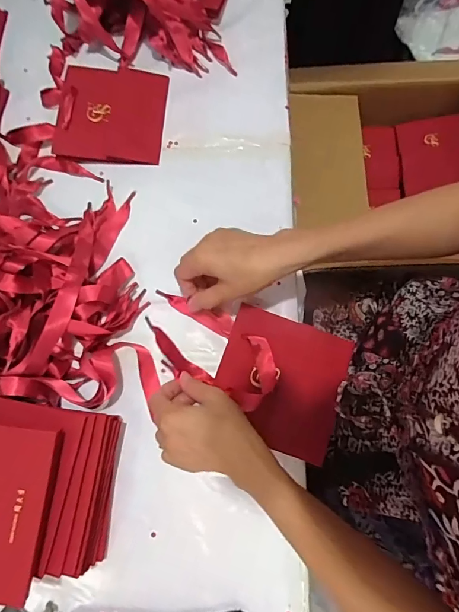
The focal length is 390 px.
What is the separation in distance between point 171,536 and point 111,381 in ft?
0.569

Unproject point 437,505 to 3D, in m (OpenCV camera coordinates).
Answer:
(0.145, 0.139, 0.269)

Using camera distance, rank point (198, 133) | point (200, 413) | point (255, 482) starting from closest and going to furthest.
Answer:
point (255, 482), point (200, 413), point (198, 133)

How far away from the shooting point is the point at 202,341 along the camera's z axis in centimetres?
45.3

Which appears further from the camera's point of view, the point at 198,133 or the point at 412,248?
the point at 198,133

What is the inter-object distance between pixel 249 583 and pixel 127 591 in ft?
0.405

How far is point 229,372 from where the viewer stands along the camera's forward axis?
43.0 cm

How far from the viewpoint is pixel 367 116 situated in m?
0.844

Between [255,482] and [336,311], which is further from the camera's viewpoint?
[336,311]

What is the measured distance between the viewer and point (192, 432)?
35.8 cm

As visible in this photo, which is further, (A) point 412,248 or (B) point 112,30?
(B) point 112,30

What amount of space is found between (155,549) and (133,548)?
22 millimetres

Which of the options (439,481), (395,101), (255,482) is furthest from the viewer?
(395,101)

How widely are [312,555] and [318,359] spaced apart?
19.3cm

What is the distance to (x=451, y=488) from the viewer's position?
249 millimetres

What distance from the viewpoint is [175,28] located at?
0.519m

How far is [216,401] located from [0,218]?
33.0cm

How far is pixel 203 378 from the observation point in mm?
434

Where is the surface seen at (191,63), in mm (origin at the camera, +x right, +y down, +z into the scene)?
(-54, -340, 542)

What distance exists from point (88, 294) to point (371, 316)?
35.8cm

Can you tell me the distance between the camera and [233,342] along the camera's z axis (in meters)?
0.436

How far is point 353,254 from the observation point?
1.265 ft

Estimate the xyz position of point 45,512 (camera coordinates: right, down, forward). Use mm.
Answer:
(-165, 185, 347)
